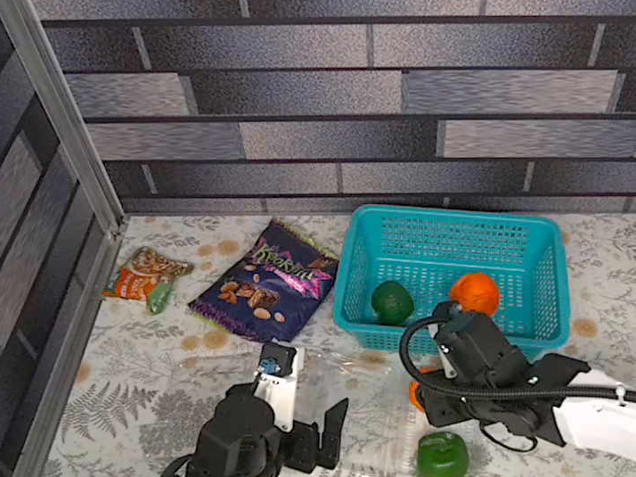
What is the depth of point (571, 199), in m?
1.259
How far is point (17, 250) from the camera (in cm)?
97.0
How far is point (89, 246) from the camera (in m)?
1.205
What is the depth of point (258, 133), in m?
1.134
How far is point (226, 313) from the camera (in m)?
1.053
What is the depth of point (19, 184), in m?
0.970
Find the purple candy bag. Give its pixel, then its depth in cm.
(271, 291), 105.5 cm
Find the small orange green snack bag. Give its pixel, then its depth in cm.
(149, 276), 109.1 cm
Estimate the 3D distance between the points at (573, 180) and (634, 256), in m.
0.182
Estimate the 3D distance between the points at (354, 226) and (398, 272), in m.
0.128
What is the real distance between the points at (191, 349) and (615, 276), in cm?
74.0
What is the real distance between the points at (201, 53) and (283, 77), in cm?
13.1
